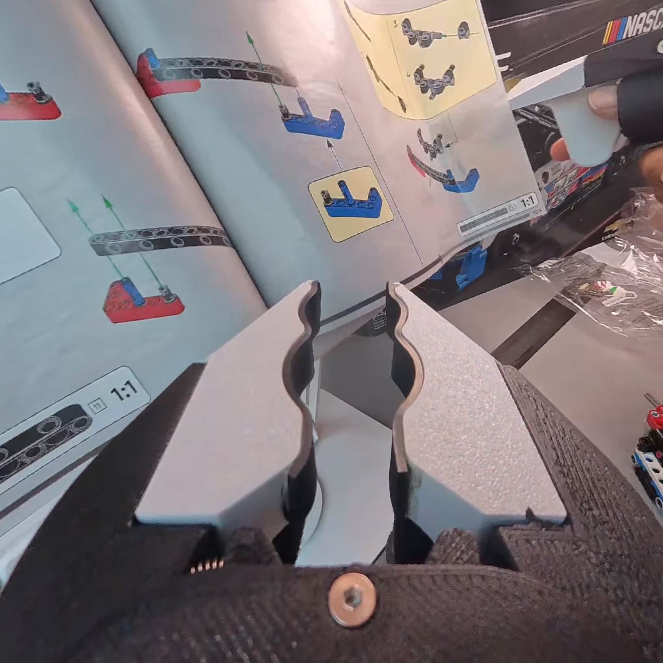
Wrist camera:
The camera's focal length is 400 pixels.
What's the length of the vector from point (593, 289) to the open instruction booklet at (166, 135)? -> 17.0 inches
camera to the open instruction booklet at (166, 135) distance pls -> 6.3 inches
Guess how far point (166, 322) is from the lens. -> 6.0 inches
